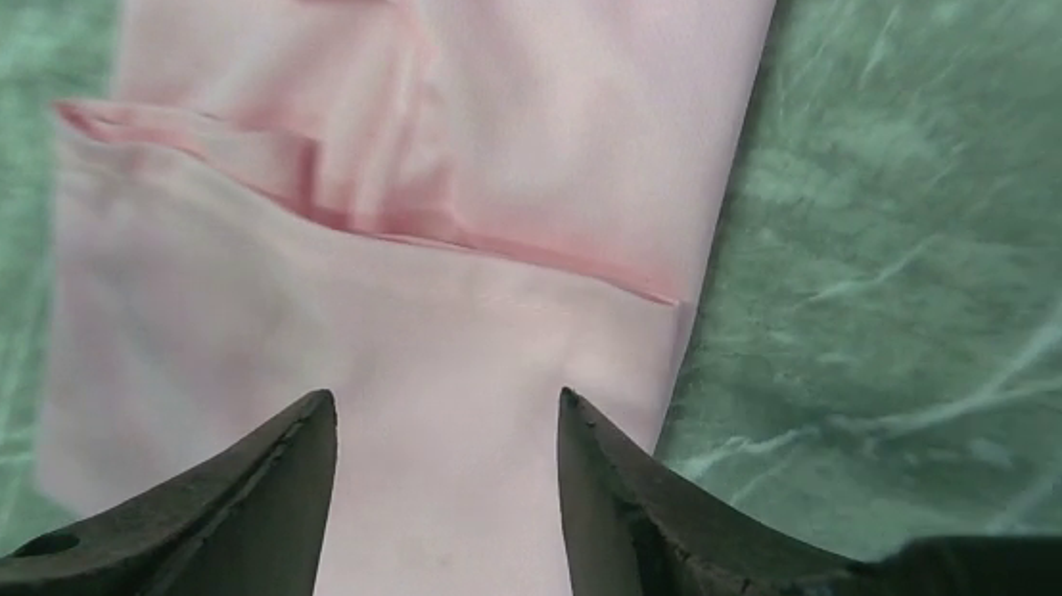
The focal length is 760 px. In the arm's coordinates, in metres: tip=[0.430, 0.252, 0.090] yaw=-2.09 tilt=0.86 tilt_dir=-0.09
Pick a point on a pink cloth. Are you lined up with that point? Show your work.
Pink cloth: at (401, 167)
Going straight down, the gripper lands at: (550, 364)
Error right in the image ≈ -0.043 m
Error up in the image ≈ 0.054 m
Image right, in the arm's axes = (cos(yaw), sin(yaw)) = (cos(-2.09), sin(-2.09)) = (-0.496, -0.868)
Image up, in the arm's axes = (-sin(yaw), cos(yaw)) = (0.868, -0.496)
Move = error right · image right + error up · image up = -0.043 · (-0.496, -0.868) + 0.054 · (0.868, -0.496) = (0.068, 0.011) m
Target = tip + move = (0.430, 0.252) + (0.068, 0.011) = (0.498, 0.263) m
Distance to move = √(0.068² + 0.011²) = 0.069 m
Lined up (within 0.02 m)? 0.069 ≥ 0.02, so no
